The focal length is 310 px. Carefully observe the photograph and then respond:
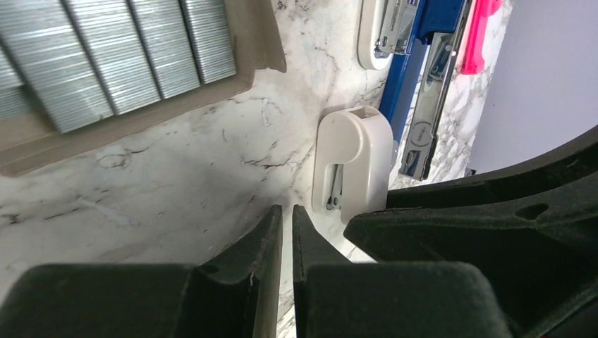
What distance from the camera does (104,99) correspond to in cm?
7.4

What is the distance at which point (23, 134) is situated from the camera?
0.07 m

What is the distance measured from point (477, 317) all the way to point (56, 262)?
0.332ft

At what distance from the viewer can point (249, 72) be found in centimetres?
10.0

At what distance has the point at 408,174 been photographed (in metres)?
0.21

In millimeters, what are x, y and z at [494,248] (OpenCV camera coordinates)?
(72, 28, 113)

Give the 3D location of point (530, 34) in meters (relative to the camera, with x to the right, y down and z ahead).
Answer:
(0.335, -0.202, 0.442)

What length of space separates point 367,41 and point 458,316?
15.1 centimetres

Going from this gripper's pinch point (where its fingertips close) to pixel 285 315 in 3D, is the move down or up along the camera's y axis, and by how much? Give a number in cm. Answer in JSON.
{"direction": "down", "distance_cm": 7.3}

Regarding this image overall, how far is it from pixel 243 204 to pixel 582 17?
1.739 feet

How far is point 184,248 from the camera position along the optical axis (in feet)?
0.38

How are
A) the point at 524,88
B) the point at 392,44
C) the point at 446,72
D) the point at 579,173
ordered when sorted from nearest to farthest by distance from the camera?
the point at 579,173
the point at 392,44
the point at 446,72
the point at 524,88

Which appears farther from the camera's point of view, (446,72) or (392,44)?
(446,72)

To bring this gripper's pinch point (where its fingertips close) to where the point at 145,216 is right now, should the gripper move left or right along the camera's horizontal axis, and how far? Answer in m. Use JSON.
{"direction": "left", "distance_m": 0.044}

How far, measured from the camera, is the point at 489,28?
14.16 inches

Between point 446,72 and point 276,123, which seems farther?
point 446,72

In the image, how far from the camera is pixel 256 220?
14.4cm

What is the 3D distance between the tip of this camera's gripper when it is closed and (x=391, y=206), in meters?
0.06

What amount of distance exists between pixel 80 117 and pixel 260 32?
0.189ft

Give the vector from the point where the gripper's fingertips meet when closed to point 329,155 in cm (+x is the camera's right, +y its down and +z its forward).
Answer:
(2.1, -2.8, 0.8)

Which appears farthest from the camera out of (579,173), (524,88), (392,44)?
(524,88)

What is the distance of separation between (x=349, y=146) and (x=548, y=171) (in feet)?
0.27

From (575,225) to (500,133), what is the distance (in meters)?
0.50

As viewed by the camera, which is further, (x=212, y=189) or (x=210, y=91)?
(x=212, y=189)

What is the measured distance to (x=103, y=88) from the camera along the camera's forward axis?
7.3 centimetres

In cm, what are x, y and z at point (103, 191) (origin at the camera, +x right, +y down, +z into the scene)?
(-5.7, 0.5, 8.7)

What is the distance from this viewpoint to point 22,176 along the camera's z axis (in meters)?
0.07
